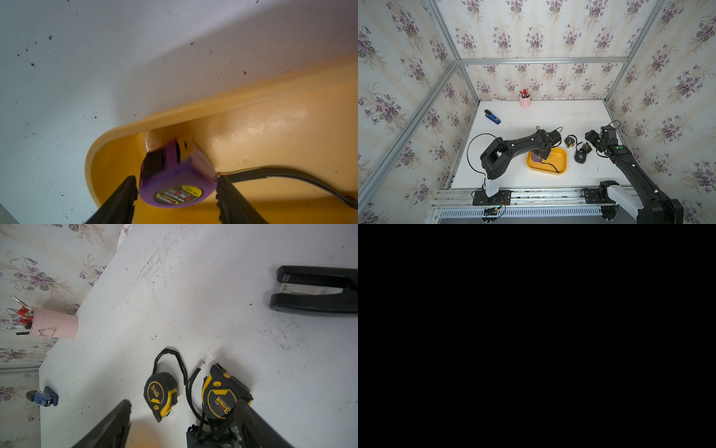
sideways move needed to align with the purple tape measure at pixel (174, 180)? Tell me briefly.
Just about 2 millimetres left.
